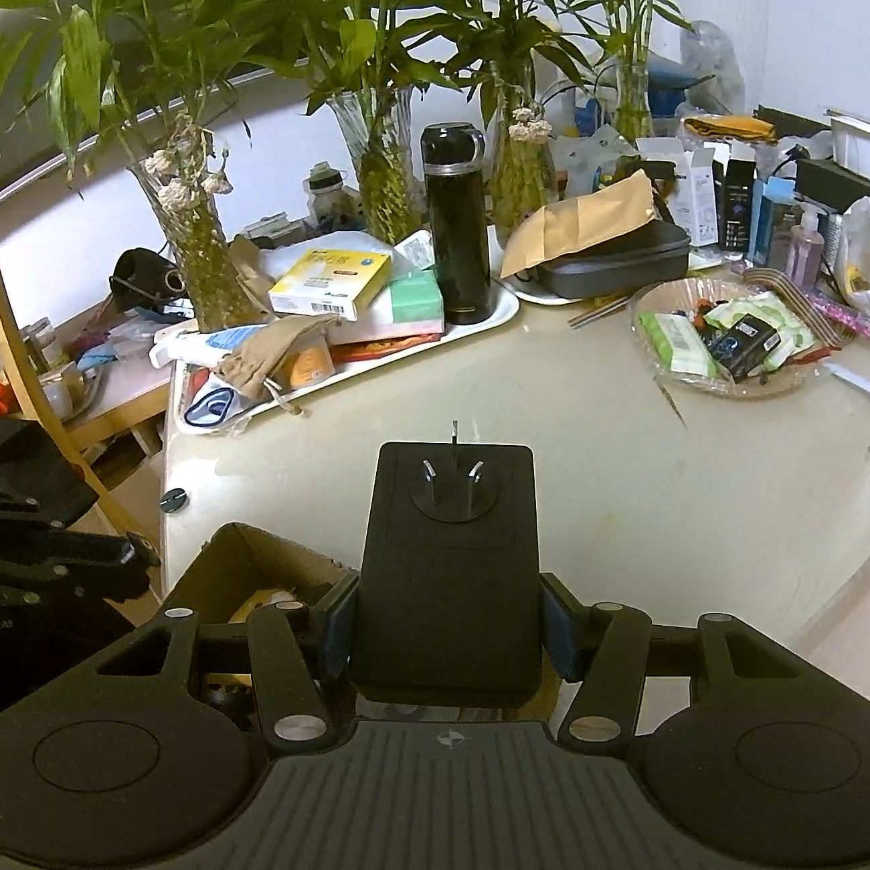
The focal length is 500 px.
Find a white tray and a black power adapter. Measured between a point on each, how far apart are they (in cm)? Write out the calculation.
White tray: at (496, 312), depth ≈ 59.4 cm
Black power adapter: at (453, 569), depth ≈ 12.8 cm
Difference across the image ≈ 22.1 cm
Depth difference = 59.4 − 12.8 = 46.6 cm
Total distance = √(difference across the image² + depth difference²) = √(22.1² + 46.6²) = 51.6 cm
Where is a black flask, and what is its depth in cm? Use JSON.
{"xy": [456, 221], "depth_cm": 50.4}
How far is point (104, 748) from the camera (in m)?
0.043
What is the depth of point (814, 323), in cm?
47.4
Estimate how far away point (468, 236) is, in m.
0.516
